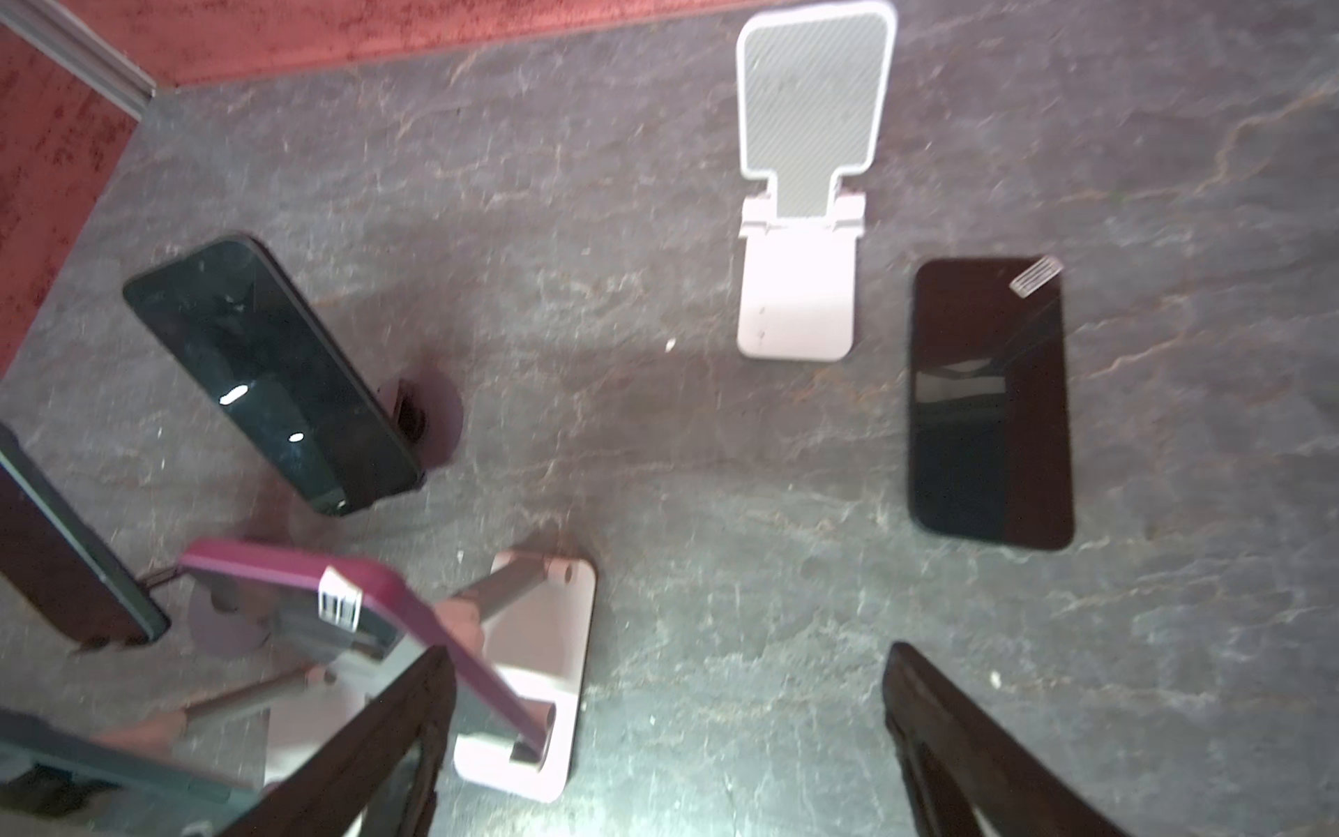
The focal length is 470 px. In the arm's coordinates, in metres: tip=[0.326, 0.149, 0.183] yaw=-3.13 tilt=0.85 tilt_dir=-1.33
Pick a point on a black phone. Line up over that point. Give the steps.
Black phone: at (220, 306)
Spot straight below the gripper: (738, 623)
Error right in the picture ≈ -0.224 m
Error up in the picture ≈ 0.137 m
Picture right, in the arm's axes = (cos(yaw), sin(yaw)) = (cos(-3.13), sin(-3.13)) = (-1.000, -0.012)
Picture up, in the arm's axes = (-sin(yaw), cos(yaw)) = (0.012, -1.000)
Move = error right × picture right + error up × picture up = -0.224 × (-1.000, -0.012) + 0.137 × (0.012, -1.000) = (0.226, -0.134) m
Target = tip + move = (0.326, 0.149) + (0.226, -0.134) = (0.552, 0.015) m
Distance to move = √(0.226² + (-0.134)²) = 0.263 m
Already lined up (within 0.02 m)? 0.263 ≥ 0.02, so no
